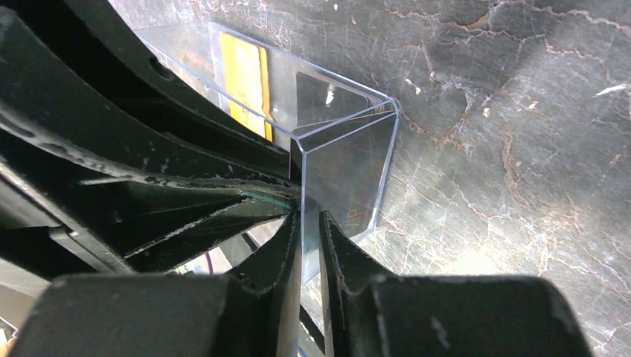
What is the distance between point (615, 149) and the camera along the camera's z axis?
100 millimetres

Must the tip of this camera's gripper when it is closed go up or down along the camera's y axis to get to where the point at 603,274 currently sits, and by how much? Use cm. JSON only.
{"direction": "down", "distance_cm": 1.8}

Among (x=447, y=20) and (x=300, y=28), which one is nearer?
(x=447, y=20)

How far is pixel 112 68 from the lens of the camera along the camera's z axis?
0.091 m

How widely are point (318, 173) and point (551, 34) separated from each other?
9.1cm

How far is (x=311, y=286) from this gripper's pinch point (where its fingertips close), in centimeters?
19.4

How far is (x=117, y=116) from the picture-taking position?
0.082 m

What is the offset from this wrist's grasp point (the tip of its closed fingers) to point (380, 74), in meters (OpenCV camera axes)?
(0.034, -0.068, 0.007)

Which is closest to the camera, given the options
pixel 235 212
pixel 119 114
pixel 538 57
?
pixel 119 114

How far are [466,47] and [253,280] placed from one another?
0.113 meters

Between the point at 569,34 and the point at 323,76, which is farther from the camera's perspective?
the point at 323,76

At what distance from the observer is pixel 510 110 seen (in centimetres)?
11.8

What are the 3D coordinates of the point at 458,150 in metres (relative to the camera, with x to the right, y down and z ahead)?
(0.064, -0.013, 0.141)

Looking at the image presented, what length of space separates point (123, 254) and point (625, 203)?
16.8 cm

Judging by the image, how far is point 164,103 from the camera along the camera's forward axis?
0.104 m

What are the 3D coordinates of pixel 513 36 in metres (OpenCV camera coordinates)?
(0.068, -0.049, 0.108)

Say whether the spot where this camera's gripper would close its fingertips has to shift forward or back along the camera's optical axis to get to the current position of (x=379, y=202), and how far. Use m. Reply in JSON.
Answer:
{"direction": "forward", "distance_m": 0.043}

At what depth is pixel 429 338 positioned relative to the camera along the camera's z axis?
0.096ft

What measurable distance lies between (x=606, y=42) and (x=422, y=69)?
60 mm

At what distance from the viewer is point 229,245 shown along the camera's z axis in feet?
1.562

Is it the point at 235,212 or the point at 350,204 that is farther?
the point at 350,204

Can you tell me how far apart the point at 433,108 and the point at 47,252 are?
0.504 ft

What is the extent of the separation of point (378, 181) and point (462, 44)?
81 millimetres

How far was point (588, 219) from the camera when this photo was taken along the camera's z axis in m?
0.113

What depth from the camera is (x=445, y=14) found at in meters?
0.122

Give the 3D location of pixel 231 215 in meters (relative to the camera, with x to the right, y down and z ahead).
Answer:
(-0.035, 0.015, 0.135)

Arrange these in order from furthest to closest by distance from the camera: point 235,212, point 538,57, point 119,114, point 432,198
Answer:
point 432,198 > point 235,212 > point 538,57 > point 119,114
